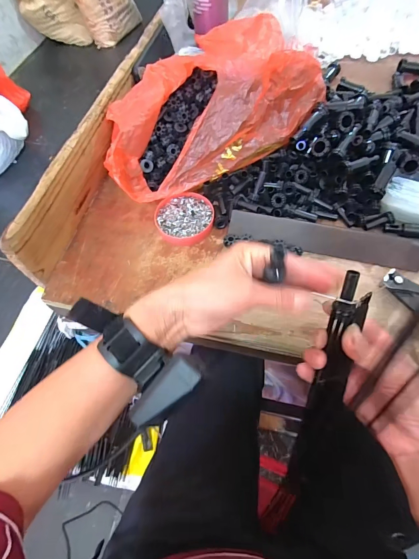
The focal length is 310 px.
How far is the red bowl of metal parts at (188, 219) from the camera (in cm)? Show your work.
Endpoints: (154, 218), (214, 218)
Actual span ≈ 8.4 cm
Span in pixels = 214 - 154 = 60 px
Depth = focal length * actual span / span in pixels = 310 * 8.4 / 60 = 43.4 cm
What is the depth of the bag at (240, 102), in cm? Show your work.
Endpoints: (106, 169), (310, 50)
Actual span ≈ 33.0 cm
Span in pixels = sqrt((310 - 106)^2 + (169 - 50)^2) = 236 px
Depth = focal length * actual span / span in pixels = 310 * 33.0 / 236 = 43.3 cm
